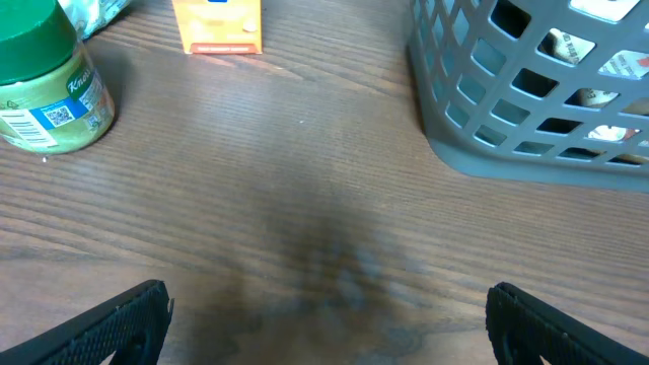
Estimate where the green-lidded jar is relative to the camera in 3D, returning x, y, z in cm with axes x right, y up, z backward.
-15.9, 4.4, -19.1
